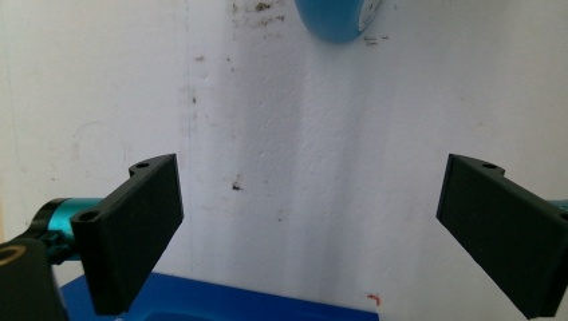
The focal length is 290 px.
**Question:** Please identify which of pixel (x=185, y=265) and pixel (x=450, y=202) is nearest the camera. Format: JSON
**Answer:** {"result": "pixel (x=450, y=202)"}

**Question:** Calculate the distance from pixel (x=125, y=141) to pixel (x=508, y=113). (in inches) Roughly is fine. Format: JSON
**Answer:** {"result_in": 11}

**Question:** Work out how far pixel (x=363, y=66) is from the camera's viewpoint. (in inches) Roughly is fine. Format: JSON
**Answer:** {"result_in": 8}

**Question:** Between pixel (x=508, y=113) and pixel (x=43, y=149), which is nearer the lens? Format: JSON
**Answer:** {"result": "pixel (x=508, y=113)"}

**Question:** How far does pixel (x=232, y=20) lie from the point of view of this shot in inches? Roughly is fine. Format: JSON
**Answer:** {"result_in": 8}

**Question:** Checking: how far is pixel (x=125, y=141) from my camera right now in inches? Roughly is fine. Format: JSON
**Answer:** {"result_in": 10}

